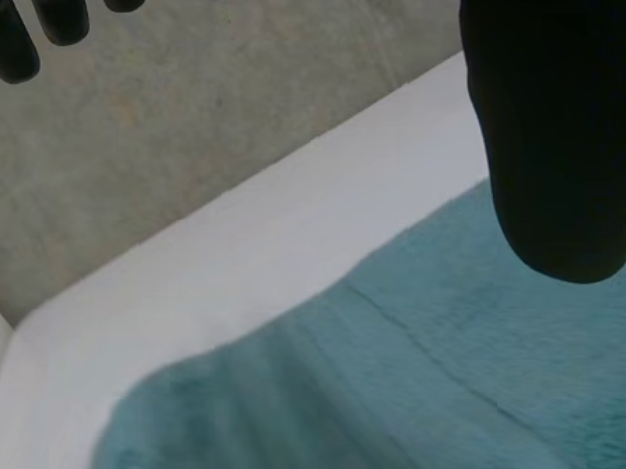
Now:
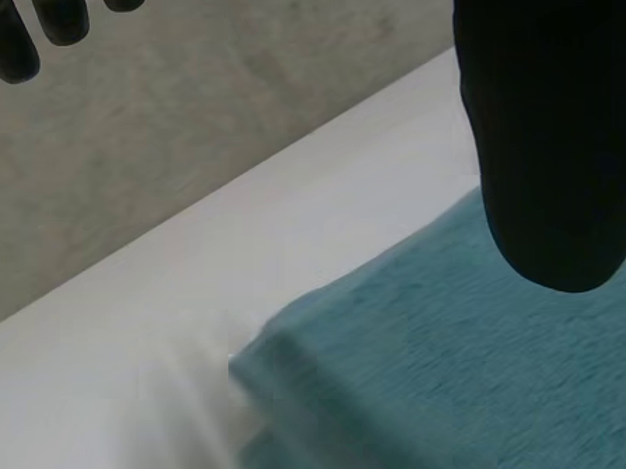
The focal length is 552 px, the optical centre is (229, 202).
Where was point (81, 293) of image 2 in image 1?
[211, 221]
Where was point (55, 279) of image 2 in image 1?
[181, 210]
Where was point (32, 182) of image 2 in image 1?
[161, 117]
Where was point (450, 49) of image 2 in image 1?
out of view
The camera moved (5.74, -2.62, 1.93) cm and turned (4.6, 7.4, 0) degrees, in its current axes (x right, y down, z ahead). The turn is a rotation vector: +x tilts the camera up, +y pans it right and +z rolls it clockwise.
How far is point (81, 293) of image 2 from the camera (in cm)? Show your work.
In image 1: (211, 221)
Lens distortion: small
With the camera's turn undone = (211, 221) rotated by (-4.6, -7.4, 0) degrees = (139, 266)
Parallax in x = 139 - 81 = 58 px
Pixels from centre = 139 - 229 = -90 px
Depth = (focal length * move right - pixels from centre * move ahead) / parallax = (552 * 5.74 - (-90) * 1.93) / 58 = (3168.48 - (-173.7)) / 58 = 3342.18 / 58 = 57.6 cm
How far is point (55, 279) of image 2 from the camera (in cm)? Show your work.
In image 1: (181, 210)
Lens distortion: small
With the camera's turn undone = (181, 210) rotated by (-4.6, -7.4, 0) degrees = (108, 255)
Parallax in x = 108 - 55 = 53 px
Pixels from centre = 108 - 229 = -121 px
Depth = (focal length * move right - pixels from centre * move ahead) / parallax = (552 * 5.74 - (-121) * 1.93) / 53 = (3168.48 - (-233.53)) / 53 = 3402.01 / 53 = 64.2 cm
